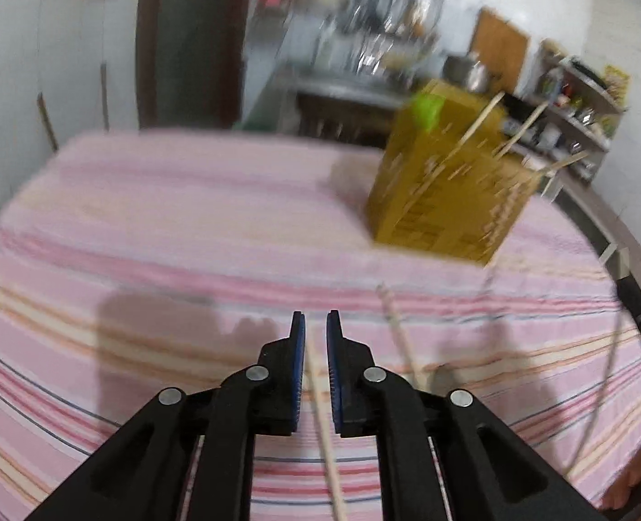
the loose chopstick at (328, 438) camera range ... 0.15 m
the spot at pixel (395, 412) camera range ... 0.06 m
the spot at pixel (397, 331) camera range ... 0.21 m
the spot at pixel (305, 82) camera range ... 0.81 m
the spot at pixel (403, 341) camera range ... 0.21 m
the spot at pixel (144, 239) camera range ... 0.22 m
